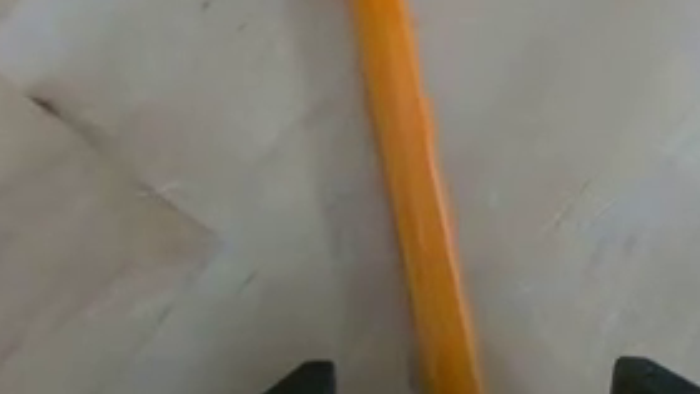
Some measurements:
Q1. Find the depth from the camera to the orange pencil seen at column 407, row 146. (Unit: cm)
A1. 11.7 cm.

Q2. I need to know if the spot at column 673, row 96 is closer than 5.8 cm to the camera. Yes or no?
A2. No.

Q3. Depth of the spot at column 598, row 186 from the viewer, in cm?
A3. 12.1 cm.

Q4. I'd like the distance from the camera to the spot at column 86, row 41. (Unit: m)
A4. 0.119 m.

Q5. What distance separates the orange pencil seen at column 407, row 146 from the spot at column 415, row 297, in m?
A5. 0.021 m.

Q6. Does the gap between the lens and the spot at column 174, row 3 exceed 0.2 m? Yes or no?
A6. No.

